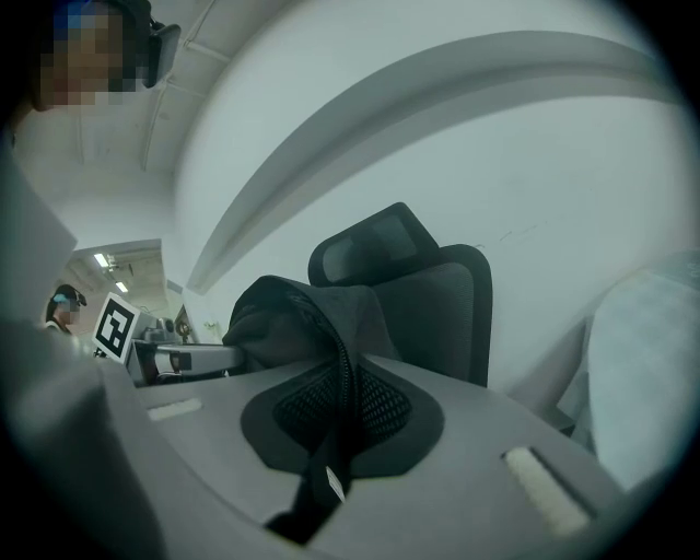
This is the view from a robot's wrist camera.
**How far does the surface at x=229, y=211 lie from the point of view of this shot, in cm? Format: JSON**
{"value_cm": 62.2}

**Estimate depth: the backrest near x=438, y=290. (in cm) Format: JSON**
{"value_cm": 35.8}

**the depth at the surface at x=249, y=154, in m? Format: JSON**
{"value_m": 0.462}

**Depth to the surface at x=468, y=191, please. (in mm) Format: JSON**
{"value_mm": 344}

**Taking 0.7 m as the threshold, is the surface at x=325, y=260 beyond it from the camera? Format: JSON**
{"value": false}

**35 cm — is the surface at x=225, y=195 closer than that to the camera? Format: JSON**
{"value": false}

